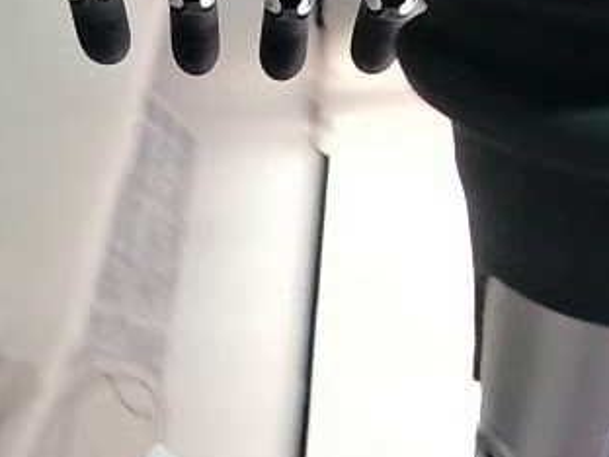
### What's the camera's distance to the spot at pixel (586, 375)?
8.1 centimeters.

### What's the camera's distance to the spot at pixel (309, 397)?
240.4 centimeters.

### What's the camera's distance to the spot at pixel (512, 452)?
9.9 centimeters.

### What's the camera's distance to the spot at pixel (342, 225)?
256.0 centimeters.

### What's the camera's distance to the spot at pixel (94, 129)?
49.5 centimeters.

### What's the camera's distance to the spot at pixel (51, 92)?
43.9 centimeters.

